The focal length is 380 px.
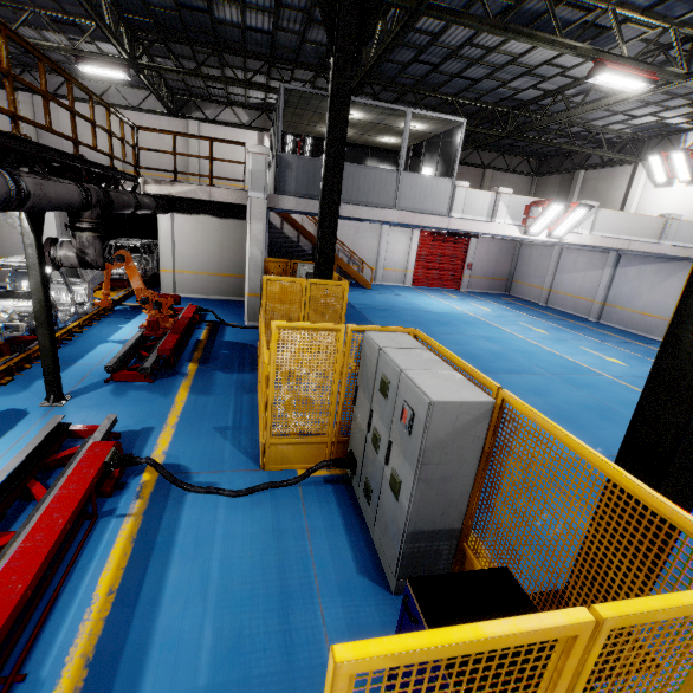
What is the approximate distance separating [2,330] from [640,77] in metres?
15.6

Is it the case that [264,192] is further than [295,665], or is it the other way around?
[264,192]

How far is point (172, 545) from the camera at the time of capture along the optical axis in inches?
160

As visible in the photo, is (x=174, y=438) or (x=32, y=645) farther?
(x=174, y=438)

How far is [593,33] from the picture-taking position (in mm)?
10631

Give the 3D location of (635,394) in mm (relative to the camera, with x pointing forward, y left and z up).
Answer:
(10510, -7920, -1319)

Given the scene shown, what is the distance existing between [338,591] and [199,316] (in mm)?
11111

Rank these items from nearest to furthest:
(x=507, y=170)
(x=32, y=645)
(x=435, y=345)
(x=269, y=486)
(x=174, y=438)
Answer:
(x=32, y=645), (x=435, y=345), (x=269, y=486), (x=174, y=438), (x=507, y=170)

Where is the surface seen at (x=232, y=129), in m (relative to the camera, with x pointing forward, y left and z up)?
(21.20, 6.38, 12.10)

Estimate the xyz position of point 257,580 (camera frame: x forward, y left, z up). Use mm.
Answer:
(3803, 912, -2382)

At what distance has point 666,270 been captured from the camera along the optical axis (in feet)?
58.6

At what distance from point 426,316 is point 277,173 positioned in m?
9.01

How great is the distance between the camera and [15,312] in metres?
8.16

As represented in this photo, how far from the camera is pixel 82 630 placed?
10.3ft

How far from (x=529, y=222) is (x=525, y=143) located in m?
11.7

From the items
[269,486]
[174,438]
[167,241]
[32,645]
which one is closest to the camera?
[32,645]

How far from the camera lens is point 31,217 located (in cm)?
556

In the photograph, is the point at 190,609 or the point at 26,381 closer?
the point at 190,609

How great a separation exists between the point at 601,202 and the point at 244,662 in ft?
84.5

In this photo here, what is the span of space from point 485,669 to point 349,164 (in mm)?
12617

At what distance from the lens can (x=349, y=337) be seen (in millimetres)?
5114

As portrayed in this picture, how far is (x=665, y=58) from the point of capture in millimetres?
11526

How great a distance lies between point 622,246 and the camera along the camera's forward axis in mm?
15463
